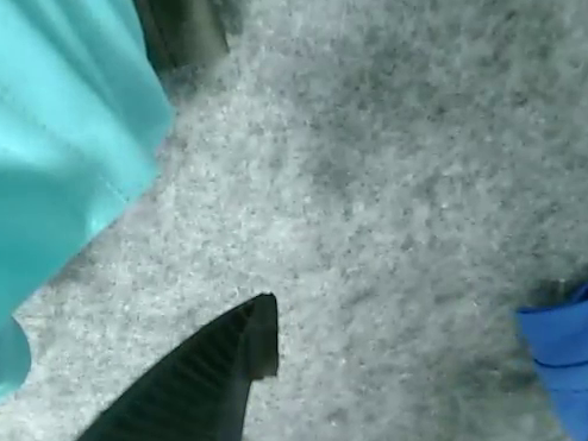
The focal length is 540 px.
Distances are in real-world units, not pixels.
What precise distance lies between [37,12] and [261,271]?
97 mm

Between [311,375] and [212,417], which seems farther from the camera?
[311,375]

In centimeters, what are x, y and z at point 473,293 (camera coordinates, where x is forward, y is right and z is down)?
(16.4, 5.5, 2.2)

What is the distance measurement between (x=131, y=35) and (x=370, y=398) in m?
0.144

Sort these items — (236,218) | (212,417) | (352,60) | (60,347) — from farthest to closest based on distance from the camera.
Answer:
(60,347) > (236,218) > (352,60) > (212,417)

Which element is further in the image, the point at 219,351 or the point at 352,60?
the point at 352,60

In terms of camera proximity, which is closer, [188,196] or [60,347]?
[188,196]

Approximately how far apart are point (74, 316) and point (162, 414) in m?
0.093

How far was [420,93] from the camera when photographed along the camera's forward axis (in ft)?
0.437

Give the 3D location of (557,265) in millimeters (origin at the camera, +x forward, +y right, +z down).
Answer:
(159, 79, 14)

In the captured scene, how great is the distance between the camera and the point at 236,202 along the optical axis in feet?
0.492

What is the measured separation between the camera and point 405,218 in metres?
0.151

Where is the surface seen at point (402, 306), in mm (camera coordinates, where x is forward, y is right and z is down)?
(168, 34, 27)

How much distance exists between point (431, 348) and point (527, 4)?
107mm

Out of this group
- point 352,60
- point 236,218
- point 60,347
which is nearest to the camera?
point 352,60

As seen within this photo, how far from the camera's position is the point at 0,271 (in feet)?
0.300

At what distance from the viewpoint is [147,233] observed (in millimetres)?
155

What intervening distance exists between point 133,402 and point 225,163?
0.228 ft

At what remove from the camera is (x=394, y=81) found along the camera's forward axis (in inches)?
5.19

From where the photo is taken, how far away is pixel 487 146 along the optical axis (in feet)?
0.460

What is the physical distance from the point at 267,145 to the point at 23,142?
6.3cm

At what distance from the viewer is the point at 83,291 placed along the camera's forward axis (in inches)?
6.56

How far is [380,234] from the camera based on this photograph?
15.4 cm
